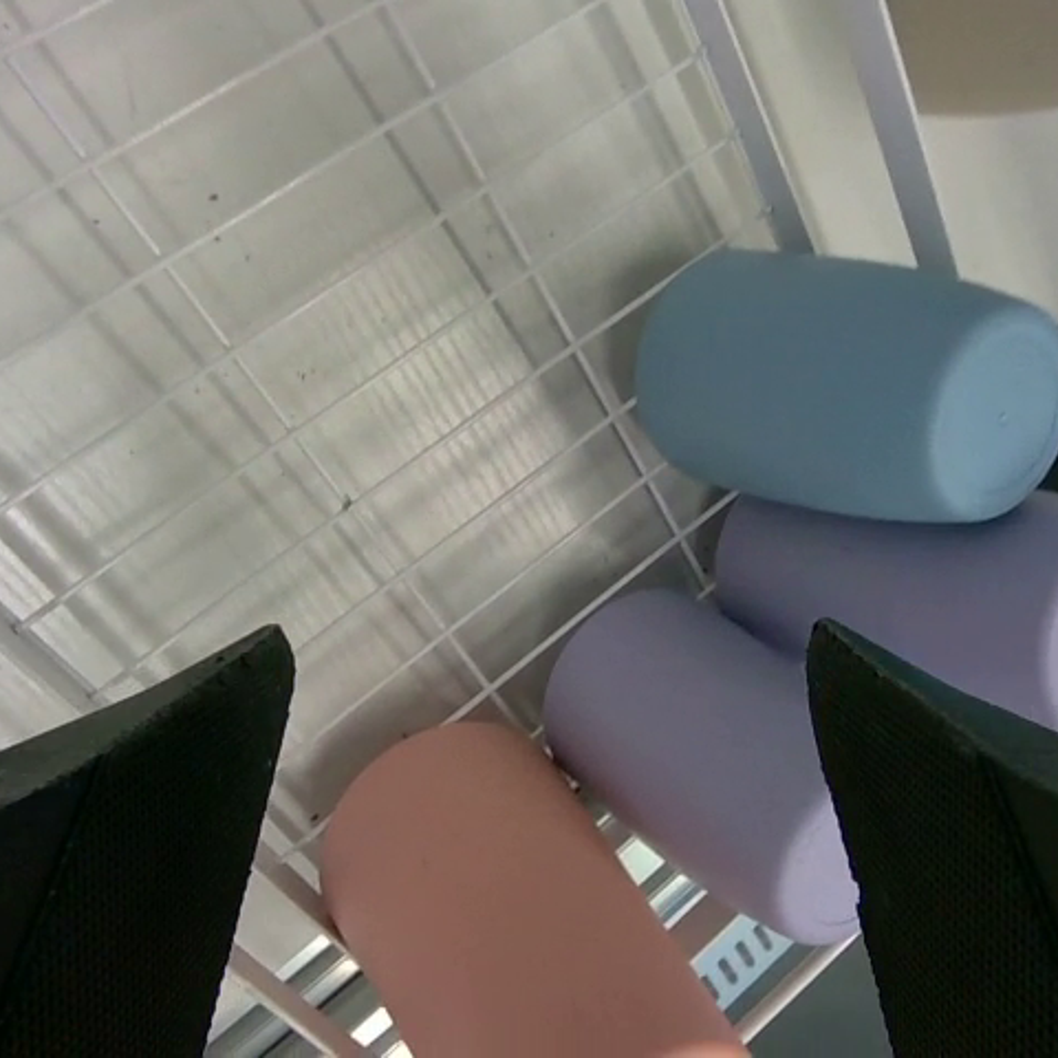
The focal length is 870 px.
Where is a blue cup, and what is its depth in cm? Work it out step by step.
Pixel: (827, 384)
Edges: (833, 512), (875, 262)
Size in pixels = √((875 - 833)² + (512 - 262)²) = 254 px
True size ≈ 6.6 cm
Depth = focal length × true size / size in pixels = 870 × 6.6 / 254 = 22.6 cm
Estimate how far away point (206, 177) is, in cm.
23.9
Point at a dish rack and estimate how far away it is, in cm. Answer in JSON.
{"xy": [239, 303], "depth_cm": 24.9}
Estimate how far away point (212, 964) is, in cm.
11.7
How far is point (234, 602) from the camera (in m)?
0.266
